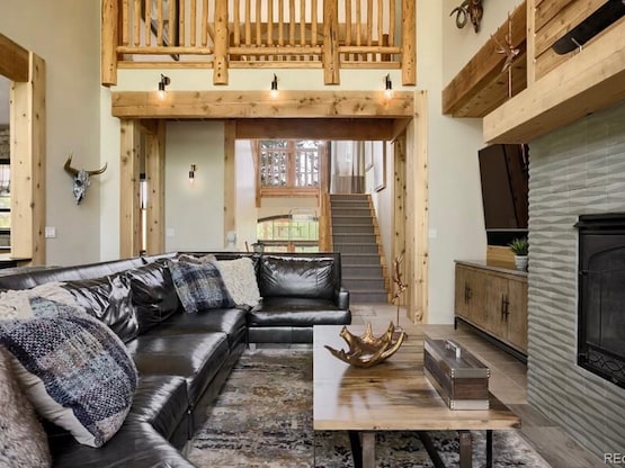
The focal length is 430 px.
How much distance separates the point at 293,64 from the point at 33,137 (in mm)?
2803

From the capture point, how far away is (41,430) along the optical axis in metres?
1.14

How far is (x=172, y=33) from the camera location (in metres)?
4.87

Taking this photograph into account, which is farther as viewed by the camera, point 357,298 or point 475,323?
point 357,298

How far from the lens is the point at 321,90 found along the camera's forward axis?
504 centimetres

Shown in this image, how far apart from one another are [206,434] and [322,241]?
688 cm

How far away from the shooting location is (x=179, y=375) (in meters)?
1.95

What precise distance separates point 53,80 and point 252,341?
3367 mm

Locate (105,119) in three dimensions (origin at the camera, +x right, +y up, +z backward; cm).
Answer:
(-253, 139, -528)

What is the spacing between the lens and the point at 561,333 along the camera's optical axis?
7.67ft

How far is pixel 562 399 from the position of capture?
2.31 meters

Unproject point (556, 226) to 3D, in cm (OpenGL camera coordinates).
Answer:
(137, 4, -240)

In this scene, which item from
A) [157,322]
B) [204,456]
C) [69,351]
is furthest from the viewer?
[157,322]

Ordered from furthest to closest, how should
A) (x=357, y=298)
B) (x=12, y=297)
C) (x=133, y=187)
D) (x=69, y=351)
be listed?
(x=357, y=298) > (x=133, y=187) > (x=12, y=297) > (x=69, y=351)

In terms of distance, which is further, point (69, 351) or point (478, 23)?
point (478, 23)

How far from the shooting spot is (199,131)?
21.8 ft

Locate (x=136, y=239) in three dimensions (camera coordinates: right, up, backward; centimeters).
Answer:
(-225, -6, -553)

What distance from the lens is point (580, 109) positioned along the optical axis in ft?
6.60

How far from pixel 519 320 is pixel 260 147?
8844 mm

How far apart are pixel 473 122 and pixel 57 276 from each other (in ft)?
15.0

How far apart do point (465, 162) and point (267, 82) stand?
2.52 meters

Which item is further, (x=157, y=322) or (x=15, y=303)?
(x=157, y=322)

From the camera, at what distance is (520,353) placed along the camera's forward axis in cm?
340
